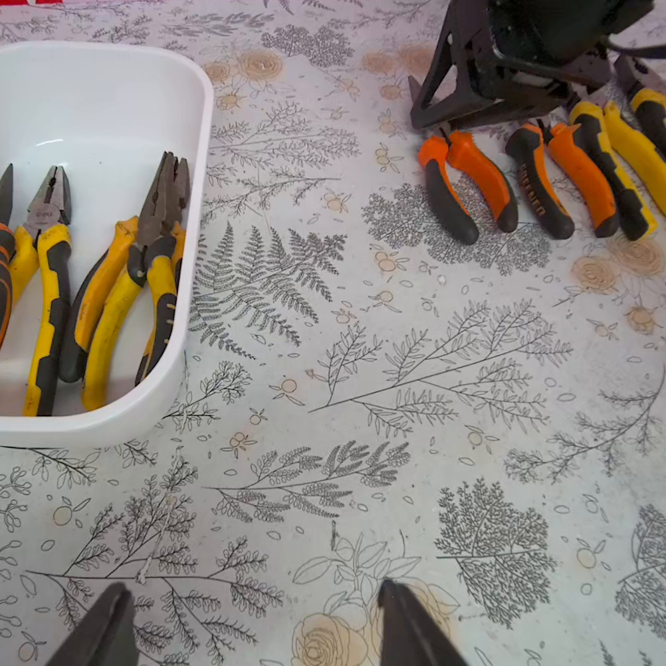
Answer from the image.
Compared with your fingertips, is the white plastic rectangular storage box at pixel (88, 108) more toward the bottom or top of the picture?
The white plastic rectangular storage box at pixel (88, 108) is closer to the top edge than the fingertips.
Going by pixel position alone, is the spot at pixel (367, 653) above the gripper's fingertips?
No.
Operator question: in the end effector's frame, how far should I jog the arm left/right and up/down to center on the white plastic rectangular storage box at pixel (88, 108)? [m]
You'd move 0.125 m to the left and 0.086 m up.
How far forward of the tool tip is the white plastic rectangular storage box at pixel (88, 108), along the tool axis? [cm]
Estimated 28.0 cm.
